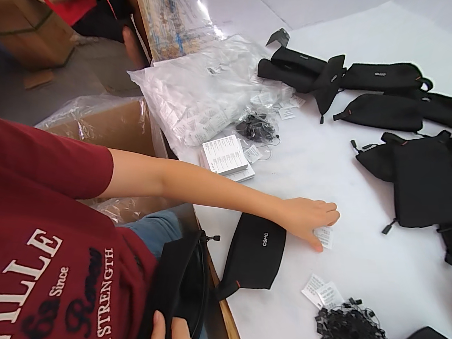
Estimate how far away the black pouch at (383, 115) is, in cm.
55.6
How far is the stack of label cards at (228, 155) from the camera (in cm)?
50.0
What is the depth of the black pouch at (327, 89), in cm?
59.3
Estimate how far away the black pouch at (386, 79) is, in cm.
58.5
